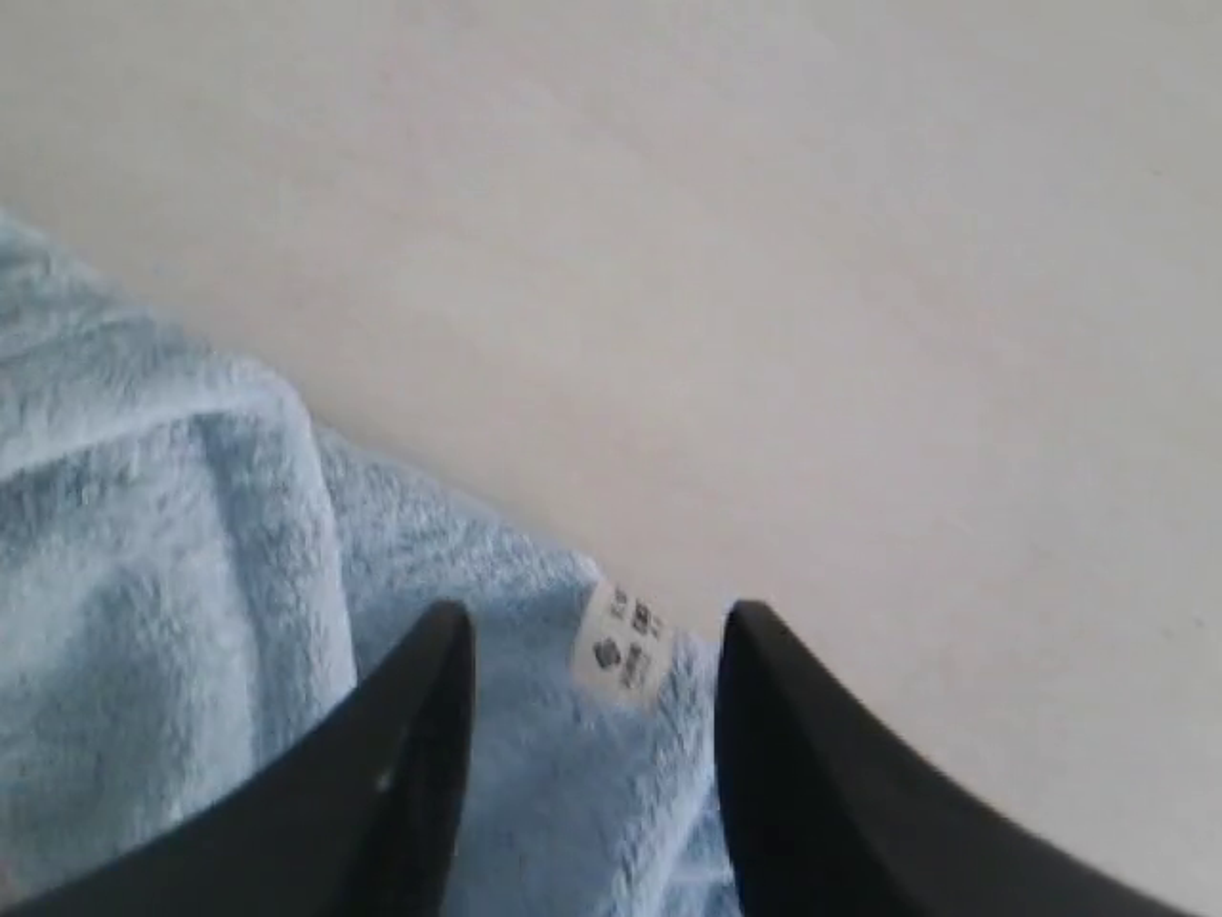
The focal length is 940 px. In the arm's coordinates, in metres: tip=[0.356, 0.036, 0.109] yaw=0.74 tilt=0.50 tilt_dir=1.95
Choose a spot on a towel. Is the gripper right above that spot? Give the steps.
Towel: at (214, 564)
Where the gripper would land: (513, 602)
Gap right in the picture ≈ -0.063 m
Gap up in the picture ≈ 0.009 m
Picture right, in the arm's axes = (cos(yaw), sin(yaw)) = (cos(0.74), sin(0.74)) = (0.738, 0.674)
Picture up, in the arm's axes = (-sin(yaw), cos(yaw)) = (-0.674, 0.738)
Move = gap right × picture right + gap up × picture up = -0.063 × (0.738, 0.674) + 0.009 × (-0.674, 0.738) = (-0.053, -0.036) m
Target = tip + move = (0.356, 0.036) + (-0.053, -0.036) = (0.303, 0.000) m
Distance to move = √((-0.053)² + (-0.036)²) = 0.064 m
Lined up (within 0.02 m)? 0.064 ≥ 0.02, so no
